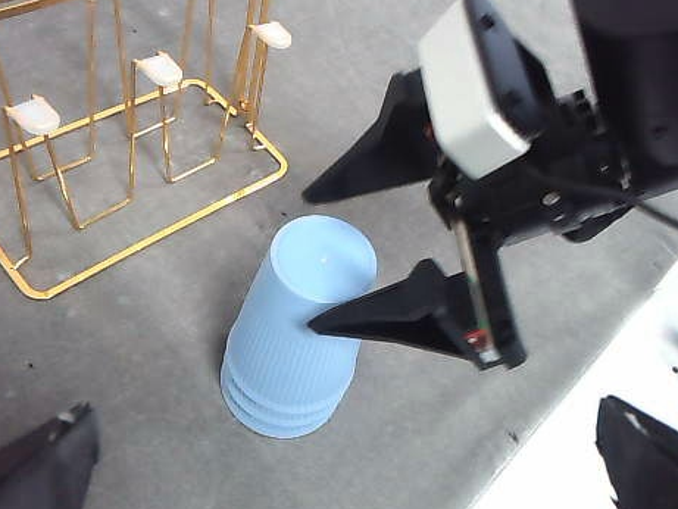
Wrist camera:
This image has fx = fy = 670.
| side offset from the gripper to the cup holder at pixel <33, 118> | Left by 0.168 m. |
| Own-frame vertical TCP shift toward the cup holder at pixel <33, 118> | Up. |
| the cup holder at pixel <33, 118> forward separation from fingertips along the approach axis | 0.254 m. |
